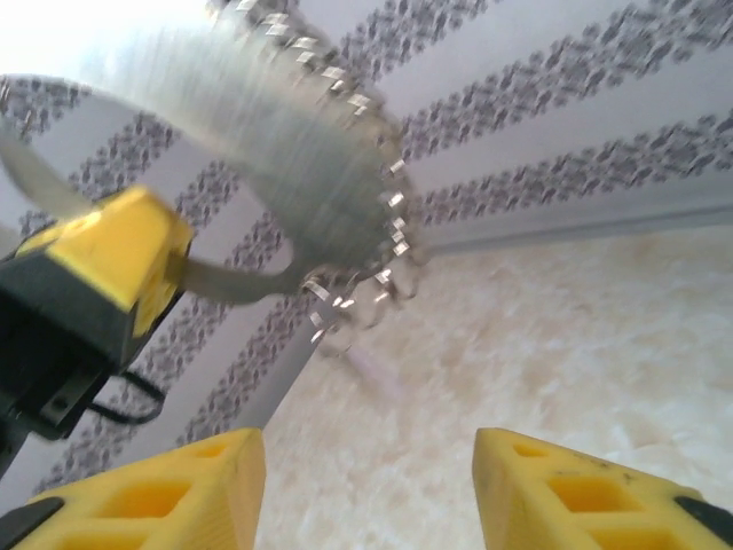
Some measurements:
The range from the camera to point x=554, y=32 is 45.5 centimeters.
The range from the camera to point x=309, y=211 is 15.8 centimeters.
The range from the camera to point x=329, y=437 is 67.6 centimeters.
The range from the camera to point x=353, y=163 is 14.6 centimeters.
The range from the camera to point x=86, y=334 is 18.0 centimeters.
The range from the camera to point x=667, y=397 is 39.5 centimeters.
